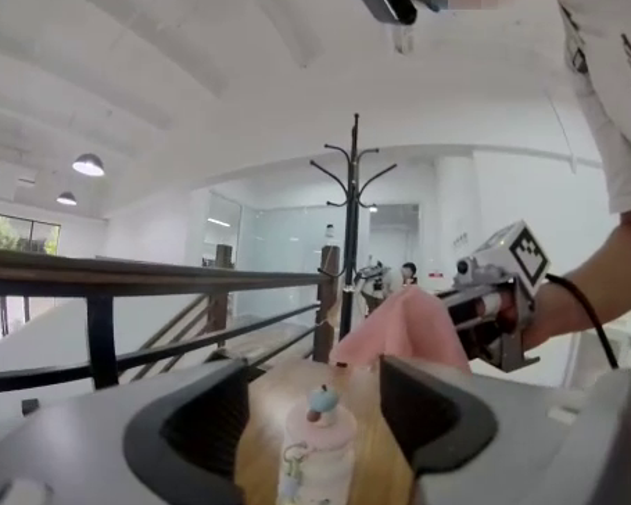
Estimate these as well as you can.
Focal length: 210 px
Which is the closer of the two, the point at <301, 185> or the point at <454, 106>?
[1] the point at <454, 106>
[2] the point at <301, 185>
[1] the point at <454, 106>
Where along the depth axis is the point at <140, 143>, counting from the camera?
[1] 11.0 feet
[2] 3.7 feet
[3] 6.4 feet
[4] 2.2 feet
[1] 11.0 feet
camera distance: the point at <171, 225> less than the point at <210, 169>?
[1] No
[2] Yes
[1] No
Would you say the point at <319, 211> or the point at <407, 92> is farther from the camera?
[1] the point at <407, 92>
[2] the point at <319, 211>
[2] the point at <319, 211>
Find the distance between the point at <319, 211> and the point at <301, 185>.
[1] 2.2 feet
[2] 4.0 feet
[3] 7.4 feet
[1] 2.2 feet
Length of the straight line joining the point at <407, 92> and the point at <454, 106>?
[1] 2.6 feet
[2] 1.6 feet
[2] 1.6 feet
